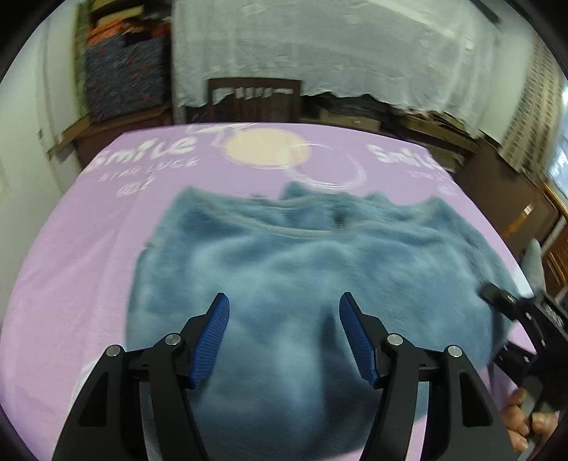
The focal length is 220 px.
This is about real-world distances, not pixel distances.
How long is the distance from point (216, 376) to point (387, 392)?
0.304ft

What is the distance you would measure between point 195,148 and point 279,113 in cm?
55.5

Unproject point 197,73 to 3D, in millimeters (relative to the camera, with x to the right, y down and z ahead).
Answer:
(-359, -689, 656)

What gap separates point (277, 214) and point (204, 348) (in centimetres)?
13.5

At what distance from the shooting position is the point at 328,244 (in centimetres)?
17.6

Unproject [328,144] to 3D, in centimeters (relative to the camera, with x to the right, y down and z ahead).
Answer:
(9.0, -19.6, 41.3)

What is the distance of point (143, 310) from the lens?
4.37 inches

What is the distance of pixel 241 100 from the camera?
2.097 ft

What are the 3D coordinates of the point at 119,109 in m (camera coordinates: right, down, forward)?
(-0.899, -0.711, 0.770)

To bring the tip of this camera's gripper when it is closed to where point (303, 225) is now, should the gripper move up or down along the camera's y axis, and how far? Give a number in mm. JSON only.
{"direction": "up", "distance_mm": 48}

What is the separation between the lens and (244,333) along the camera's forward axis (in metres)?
0.125

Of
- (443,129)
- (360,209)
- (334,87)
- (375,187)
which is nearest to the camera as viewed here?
(360,209)

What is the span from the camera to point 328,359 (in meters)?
0.118

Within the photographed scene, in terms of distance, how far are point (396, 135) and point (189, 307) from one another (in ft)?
4.392

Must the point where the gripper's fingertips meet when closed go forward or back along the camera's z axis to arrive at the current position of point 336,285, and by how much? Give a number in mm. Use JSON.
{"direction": "forward", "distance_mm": 24}

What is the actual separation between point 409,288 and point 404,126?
1.182m

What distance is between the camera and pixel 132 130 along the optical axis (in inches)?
30.59

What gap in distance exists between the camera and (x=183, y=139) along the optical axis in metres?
0.368

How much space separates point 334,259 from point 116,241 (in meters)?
0.229

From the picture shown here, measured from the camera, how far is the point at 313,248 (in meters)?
0.173

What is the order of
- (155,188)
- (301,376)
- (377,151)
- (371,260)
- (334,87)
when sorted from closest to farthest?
(301,376), (371,260), (155,188), (377,151), (334,87)

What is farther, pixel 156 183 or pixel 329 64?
pixel 329 64

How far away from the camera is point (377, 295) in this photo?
149 mm

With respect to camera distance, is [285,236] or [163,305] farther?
[285,236]

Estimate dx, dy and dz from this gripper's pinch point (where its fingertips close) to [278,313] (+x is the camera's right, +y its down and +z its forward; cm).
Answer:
(-0.4, 1.3, 0.7)

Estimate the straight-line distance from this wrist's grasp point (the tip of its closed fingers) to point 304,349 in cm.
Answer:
3.5

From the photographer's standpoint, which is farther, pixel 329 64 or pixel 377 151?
pixel 329 64
